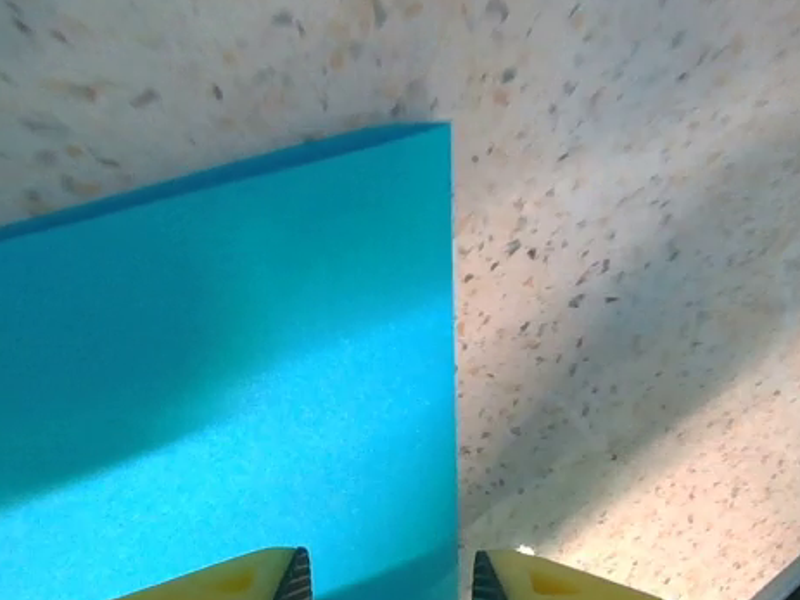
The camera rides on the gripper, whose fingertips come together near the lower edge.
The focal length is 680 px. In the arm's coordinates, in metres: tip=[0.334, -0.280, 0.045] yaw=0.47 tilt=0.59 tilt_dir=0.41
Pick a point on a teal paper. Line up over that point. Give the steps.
Teal paper: pixel (114, 396)
Spot straight below the gripper: (286, 455)
Gap right in the picture ≈ -0.025 m
Gap up in the picture ≈ 0.022 m
Picture right, in the arm's axes = (cos(yaw), sin(yaw)) = (cos(0.47), sin(0.47)) = (0.892, 0.453)
Picture up, in the arm's axes = (-sin(yaw), cos(yaw)) = (-0.453, 0.892)
Move = gap right · picture right + gap up · picture up = -0.025 · (0.892, 0.453) + 0.022 · (-0.453, 0.892) = (-0.032, 0.008) m
Goal = tip + move = (0.334, -0.280) + (-0.032, 0.008) = (0.302, -0.272) m
Distance to move = √((-0.032)² + 0.008²) = 0.033 m
Lined up to begin with (within 0.02 m)? 0.033 ≥ 0.02, so no
